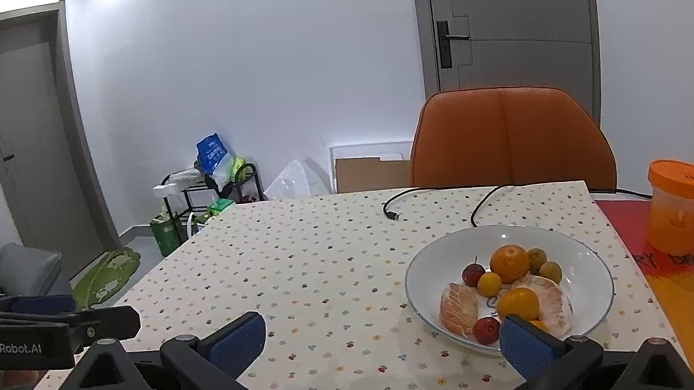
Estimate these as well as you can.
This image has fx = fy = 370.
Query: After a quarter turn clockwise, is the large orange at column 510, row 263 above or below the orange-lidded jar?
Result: Above
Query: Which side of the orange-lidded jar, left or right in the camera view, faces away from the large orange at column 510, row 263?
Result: Right
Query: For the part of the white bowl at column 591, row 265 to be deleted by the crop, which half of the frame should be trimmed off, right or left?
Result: Right
